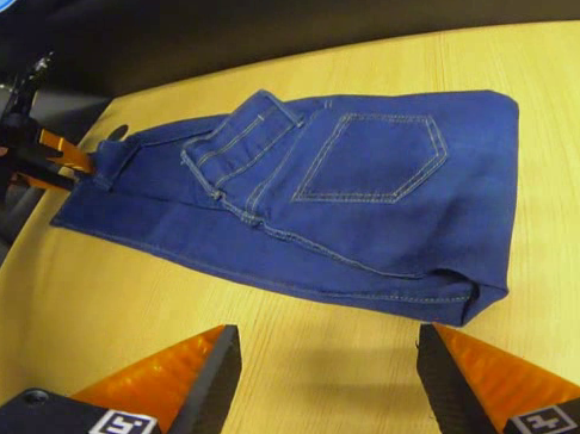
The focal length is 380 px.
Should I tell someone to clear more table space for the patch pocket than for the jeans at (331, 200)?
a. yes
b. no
b.
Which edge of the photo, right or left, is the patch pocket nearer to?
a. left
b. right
b.
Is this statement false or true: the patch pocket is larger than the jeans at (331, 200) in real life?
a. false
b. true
a.
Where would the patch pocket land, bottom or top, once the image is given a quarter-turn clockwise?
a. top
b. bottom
b.
